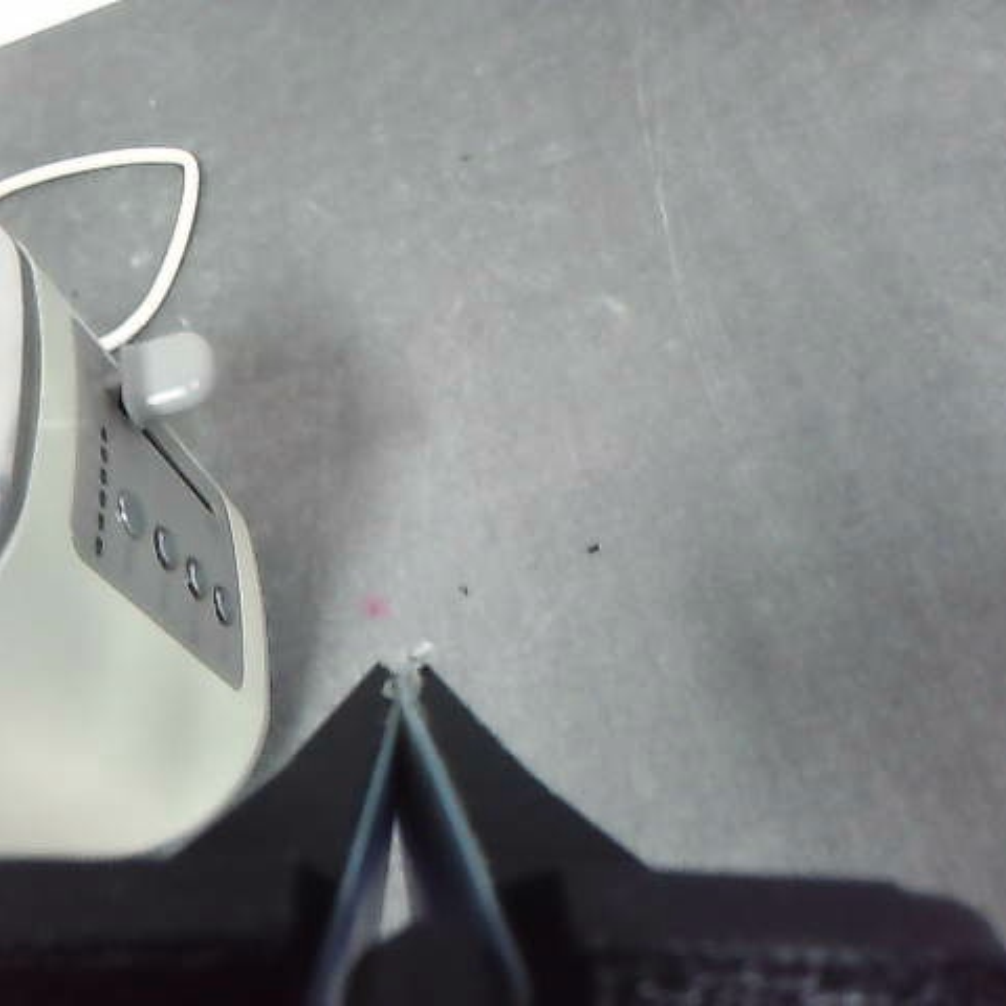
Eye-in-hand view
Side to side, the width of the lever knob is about 28 mm.
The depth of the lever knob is 279 mm.
